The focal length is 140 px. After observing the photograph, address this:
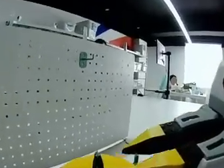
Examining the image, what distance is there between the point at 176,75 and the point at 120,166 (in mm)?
5737

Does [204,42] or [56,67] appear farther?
[204,42]

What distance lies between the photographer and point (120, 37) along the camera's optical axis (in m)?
4.858

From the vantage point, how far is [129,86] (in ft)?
1.882

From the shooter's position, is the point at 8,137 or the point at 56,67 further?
the point at 56,67

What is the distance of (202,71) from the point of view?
4.589 m

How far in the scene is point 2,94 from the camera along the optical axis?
22.3 cm

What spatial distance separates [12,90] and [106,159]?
0.831 ft

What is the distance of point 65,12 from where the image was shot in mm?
2965

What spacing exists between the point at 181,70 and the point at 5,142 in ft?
18.941

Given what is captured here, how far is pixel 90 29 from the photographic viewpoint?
2975 millimetres

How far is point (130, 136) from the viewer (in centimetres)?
63.3

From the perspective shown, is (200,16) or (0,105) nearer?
(0,105)

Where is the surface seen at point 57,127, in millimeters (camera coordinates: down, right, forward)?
(112, -140, 334)

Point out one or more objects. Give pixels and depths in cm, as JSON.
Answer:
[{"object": "table", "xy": [161, 113], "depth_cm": 112.1}, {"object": "pegboard", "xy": [14, 108], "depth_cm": 24.5}]

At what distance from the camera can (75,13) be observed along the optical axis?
3264mm

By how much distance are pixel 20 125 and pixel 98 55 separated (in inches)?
11.53

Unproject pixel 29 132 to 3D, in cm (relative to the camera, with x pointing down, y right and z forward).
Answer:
(11.2, -19.0, 27.4)
